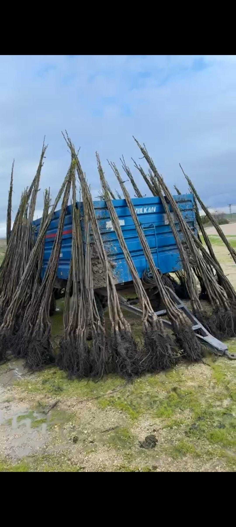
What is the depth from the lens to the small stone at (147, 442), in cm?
240.6
